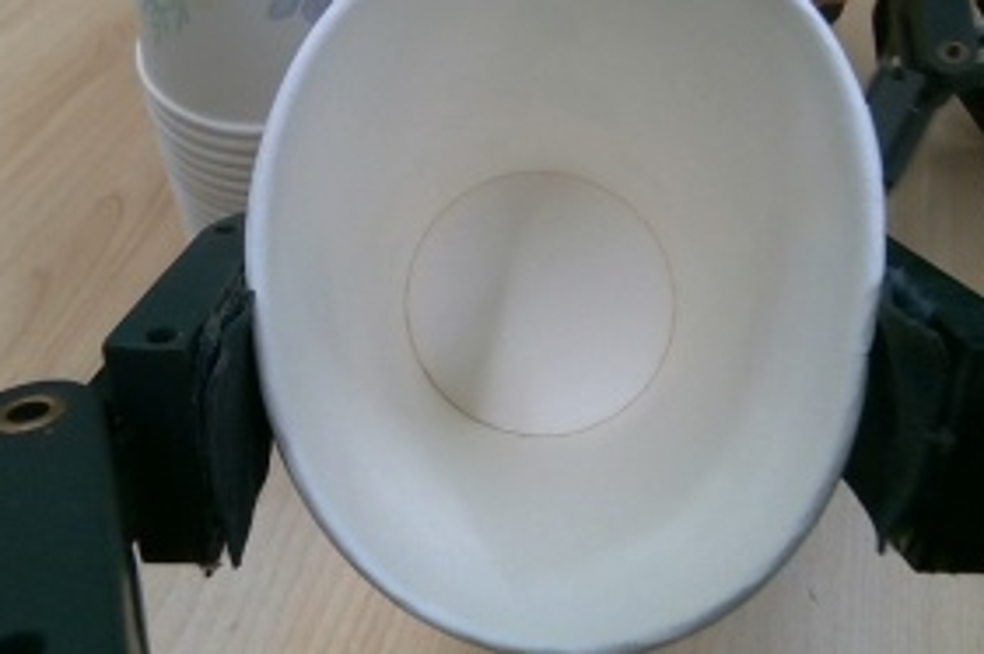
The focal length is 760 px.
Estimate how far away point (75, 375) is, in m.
0.257
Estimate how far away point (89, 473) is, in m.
0.061
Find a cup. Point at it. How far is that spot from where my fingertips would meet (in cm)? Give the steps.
Where the fingertips would meet: pixel (520, 299), depth ~ 11.4 cm
Cup: pixel (555, 288), depth ~ 13.6 cm
Forward = object depth - fingertip depth = 13.6 - 11.4 = 2.2 cm
Right of the fingertips ~ 0.8 cm
Down from the fingertips ~ 0.0 cm
Total distance = sqrt(forward**2 + right**2 + down**2) = sqrt(2.2**2 + 0.8**2 + 0.0**2) = 2.3 cm
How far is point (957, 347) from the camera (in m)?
0.071
